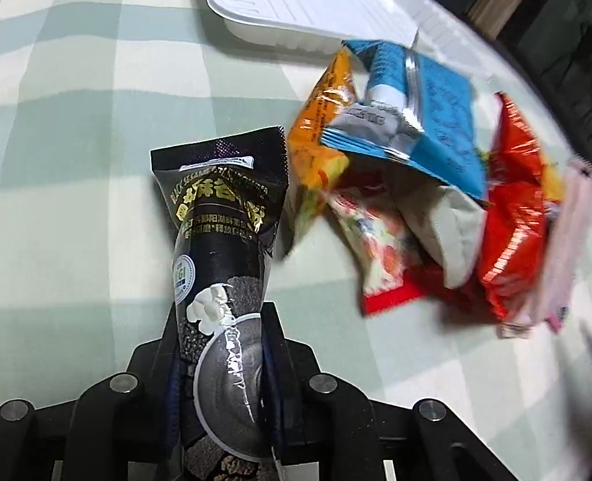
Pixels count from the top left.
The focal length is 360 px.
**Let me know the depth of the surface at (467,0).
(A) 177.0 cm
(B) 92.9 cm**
A

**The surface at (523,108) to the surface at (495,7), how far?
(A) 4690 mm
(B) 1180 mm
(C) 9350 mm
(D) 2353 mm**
D

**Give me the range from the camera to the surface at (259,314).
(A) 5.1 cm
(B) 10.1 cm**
B

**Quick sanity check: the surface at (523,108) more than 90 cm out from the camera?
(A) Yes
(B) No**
B

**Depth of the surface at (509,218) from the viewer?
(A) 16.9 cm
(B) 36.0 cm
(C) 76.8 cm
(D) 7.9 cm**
A

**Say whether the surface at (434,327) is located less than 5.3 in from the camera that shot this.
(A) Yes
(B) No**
B

